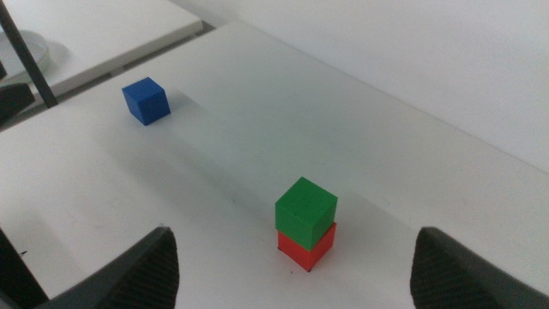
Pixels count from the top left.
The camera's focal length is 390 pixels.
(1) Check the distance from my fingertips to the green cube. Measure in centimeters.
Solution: 29.7
